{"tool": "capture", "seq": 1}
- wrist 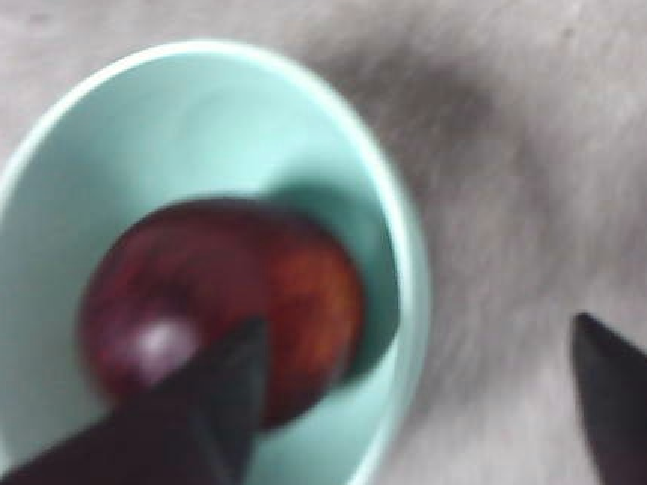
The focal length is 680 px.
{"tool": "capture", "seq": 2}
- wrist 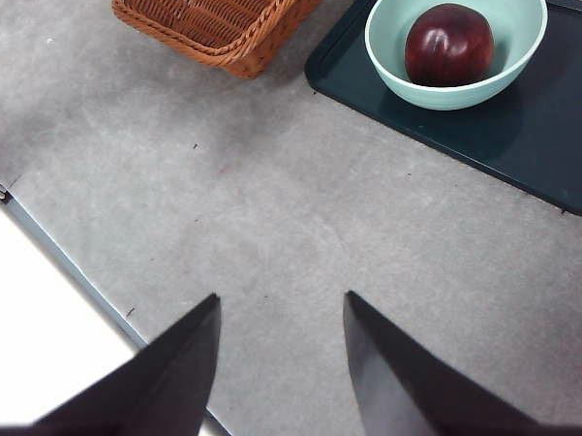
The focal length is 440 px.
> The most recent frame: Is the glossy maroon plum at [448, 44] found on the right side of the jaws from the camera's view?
yes
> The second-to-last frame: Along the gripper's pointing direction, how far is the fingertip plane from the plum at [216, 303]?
About 0.021 metres.
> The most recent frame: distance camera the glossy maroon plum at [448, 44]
Estimated at 0.304 metres.
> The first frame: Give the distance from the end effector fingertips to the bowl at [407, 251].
0.022 metres in a straight line.
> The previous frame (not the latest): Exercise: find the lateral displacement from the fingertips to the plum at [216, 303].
Best guess: 0.043 metres to the left.
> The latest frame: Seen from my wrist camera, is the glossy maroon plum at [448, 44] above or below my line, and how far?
Move 0.064 metres up.
